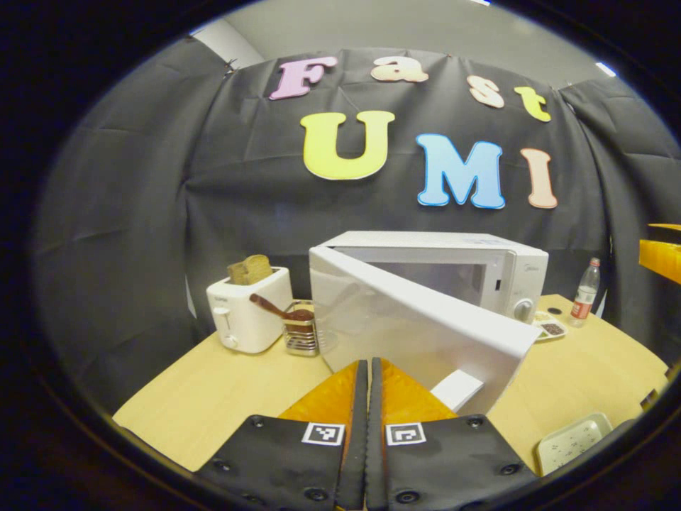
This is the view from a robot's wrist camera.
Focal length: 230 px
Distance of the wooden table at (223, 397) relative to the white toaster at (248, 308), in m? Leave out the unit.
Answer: 0.217
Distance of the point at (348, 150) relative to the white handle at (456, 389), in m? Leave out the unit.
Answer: 0.852
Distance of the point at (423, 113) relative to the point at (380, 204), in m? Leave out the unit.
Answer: 0.479
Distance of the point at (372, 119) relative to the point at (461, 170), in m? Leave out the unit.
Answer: 0.406
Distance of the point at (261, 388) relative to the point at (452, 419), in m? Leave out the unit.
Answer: 0.400
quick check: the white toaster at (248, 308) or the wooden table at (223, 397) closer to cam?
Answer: wooden table
